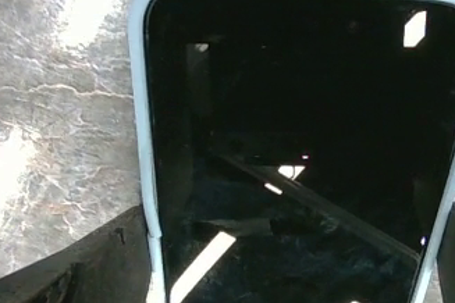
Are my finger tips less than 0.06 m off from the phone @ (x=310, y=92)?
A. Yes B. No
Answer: A
